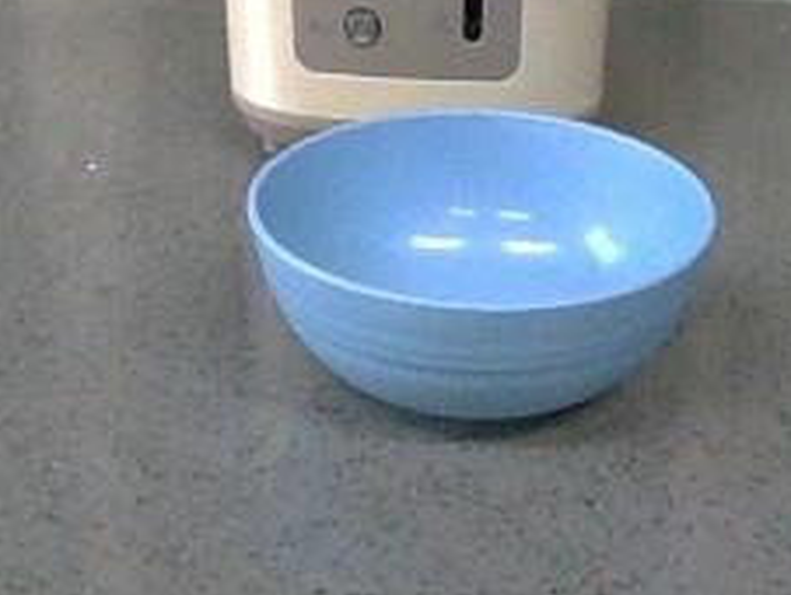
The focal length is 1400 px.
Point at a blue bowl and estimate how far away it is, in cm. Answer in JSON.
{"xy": [484, 260], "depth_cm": 46.1}
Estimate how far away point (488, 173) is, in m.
0.460
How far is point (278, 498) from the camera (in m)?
0.371
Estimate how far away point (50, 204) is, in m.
0.527
